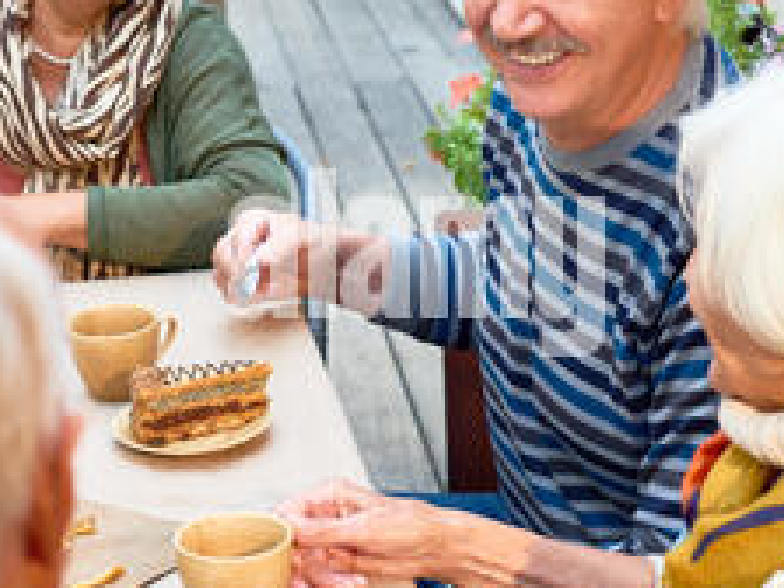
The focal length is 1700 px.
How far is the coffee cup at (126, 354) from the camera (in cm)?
186.0
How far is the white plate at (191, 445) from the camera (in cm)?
175.6
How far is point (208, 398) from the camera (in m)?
1.757
